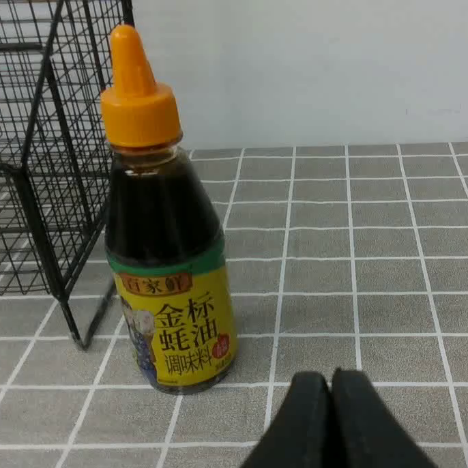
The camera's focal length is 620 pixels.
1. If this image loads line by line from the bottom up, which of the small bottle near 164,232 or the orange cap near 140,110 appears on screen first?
the small bottle
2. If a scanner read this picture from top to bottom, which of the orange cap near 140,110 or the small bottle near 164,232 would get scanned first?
the orange cap
